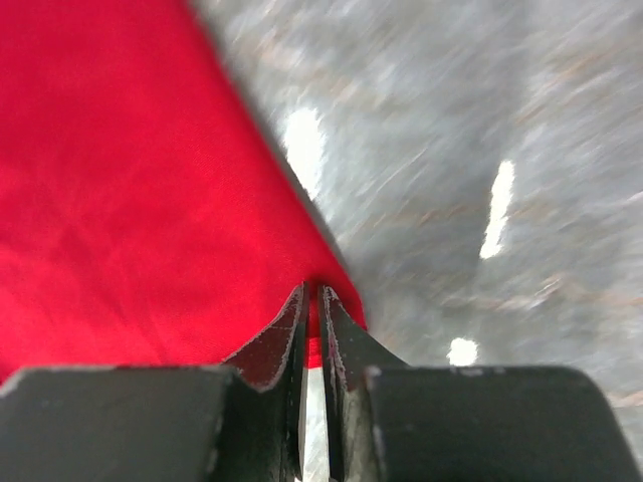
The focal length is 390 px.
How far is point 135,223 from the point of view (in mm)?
171

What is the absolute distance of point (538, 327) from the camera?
5.22 inches

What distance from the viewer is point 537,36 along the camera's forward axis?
0.11 m

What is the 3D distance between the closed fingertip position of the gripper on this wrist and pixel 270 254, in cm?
2.4

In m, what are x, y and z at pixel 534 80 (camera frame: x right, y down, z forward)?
(0.063, -0.047, 0.113)

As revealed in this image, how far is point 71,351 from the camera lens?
21.2cm

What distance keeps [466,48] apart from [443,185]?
0.135 feet

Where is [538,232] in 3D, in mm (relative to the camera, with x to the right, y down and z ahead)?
(69, -3, 124)

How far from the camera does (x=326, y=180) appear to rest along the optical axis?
141 mm

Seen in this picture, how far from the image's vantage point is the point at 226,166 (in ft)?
0.49

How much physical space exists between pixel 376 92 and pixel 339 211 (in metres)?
0.04

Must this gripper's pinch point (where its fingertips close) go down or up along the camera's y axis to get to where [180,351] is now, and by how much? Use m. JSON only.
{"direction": "down", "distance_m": 0.031}

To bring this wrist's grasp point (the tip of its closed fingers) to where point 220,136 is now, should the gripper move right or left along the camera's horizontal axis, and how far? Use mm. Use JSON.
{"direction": "left", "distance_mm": 35}

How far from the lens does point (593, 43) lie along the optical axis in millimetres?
107

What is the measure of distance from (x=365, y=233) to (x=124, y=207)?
0.11 m

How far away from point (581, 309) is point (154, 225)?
164mm

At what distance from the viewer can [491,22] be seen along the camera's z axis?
11.2 centimetres

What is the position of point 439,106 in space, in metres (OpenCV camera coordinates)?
(0.038, -0.042, 0.123)

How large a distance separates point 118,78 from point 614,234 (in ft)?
0.60

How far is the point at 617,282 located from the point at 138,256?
0.600ft

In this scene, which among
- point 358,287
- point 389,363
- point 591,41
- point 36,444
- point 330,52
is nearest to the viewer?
point 36,444

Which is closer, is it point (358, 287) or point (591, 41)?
point (591, 41)

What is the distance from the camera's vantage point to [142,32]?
145 mm

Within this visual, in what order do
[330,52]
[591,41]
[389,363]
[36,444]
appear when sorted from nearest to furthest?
[36,444] → [389,363] → [591,41] → [330,52]

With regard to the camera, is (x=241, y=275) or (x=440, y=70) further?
(x=241, y=275)

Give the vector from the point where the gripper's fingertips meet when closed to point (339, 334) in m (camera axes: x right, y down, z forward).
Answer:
(0.007, 0.003, -0.050)
